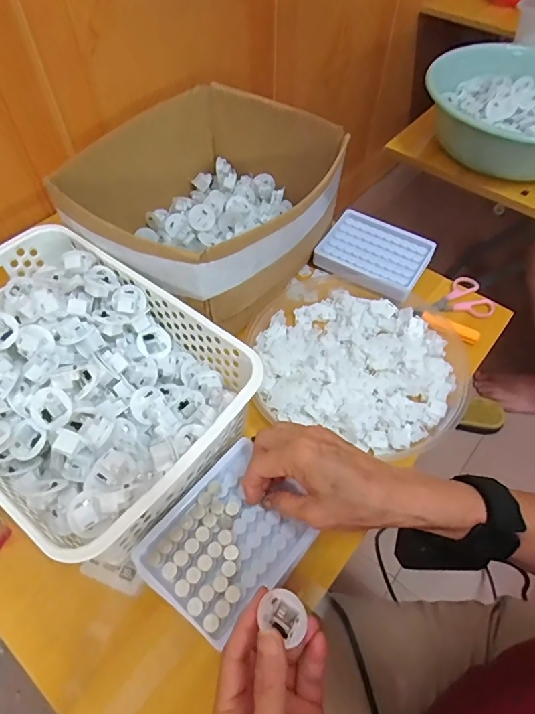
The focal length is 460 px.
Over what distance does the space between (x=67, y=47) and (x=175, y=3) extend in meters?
0.209

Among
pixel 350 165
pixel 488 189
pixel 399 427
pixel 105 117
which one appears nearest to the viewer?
pixel 399 427

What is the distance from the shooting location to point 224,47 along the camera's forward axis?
2.543 feet

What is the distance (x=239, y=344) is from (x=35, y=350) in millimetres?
176

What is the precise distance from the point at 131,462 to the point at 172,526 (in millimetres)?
60

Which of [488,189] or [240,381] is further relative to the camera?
[488,189]

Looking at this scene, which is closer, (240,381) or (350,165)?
(240,381)

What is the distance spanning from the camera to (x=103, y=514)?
1.045 ft

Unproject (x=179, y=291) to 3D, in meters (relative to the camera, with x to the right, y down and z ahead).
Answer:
(-0.086, -0.064, 0.447)

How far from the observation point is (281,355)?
0.501 metres

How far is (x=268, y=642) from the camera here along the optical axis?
26.7 centimetres

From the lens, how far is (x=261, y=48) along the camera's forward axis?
2.649 feet

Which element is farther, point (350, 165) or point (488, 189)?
point (350, 165)

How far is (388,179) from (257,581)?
0.966 meters

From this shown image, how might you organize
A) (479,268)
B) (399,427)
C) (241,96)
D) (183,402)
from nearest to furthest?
(183,402) → (399,427) → (241,96) → (479,268)

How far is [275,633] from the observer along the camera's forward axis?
0.269m

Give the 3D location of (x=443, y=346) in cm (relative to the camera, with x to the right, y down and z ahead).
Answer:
(19.7, -1.2, 51.3)

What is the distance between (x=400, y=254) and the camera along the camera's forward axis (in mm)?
593

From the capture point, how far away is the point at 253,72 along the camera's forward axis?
82.9 cm

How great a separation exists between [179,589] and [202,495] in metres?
0.070

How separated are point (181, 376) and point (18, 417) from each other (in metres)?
0.141

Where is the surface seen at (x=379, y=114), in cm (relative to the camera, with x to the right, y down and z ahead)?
(29.9, -64.5, 122.4)

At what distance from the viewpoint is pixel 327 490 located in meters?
0.316
